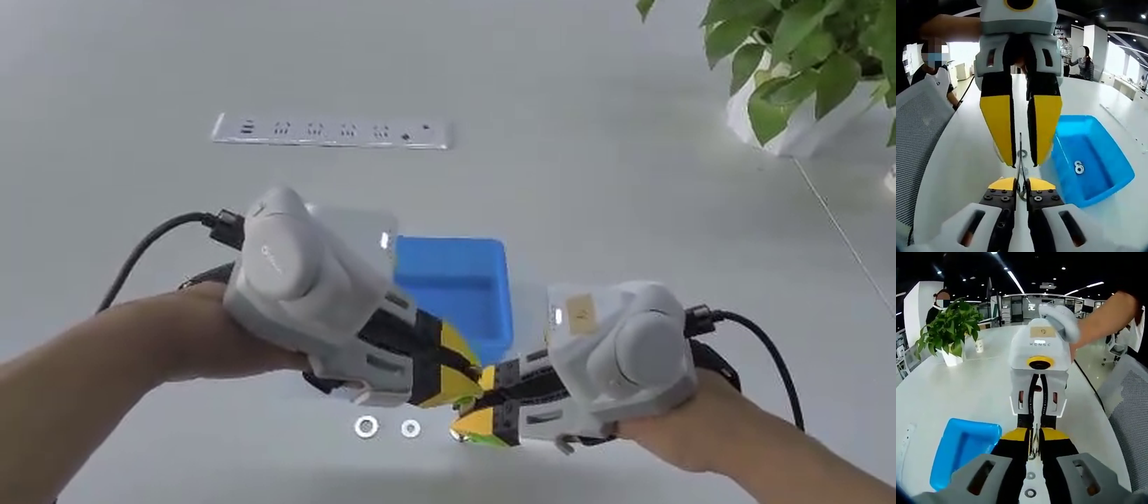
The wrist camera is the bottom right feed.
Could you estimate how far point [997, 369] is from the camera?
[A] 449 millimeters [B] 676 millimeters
[A] 449 millimeters
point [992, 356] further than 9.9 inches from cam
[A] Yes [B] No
[A] Yes
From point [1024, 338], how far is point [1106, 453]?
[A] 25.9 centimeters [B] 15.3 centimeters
[A] 25.9 centimeters
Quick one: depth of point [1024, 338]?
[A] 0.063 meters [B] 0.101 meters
[B] 0.101 meters
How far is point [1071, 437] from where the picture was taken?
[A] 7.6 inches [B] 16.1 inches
[A] 7.6 inches
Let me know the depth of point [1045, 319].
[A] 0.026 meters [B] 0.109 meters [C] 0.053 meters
[B] 0.109 meters
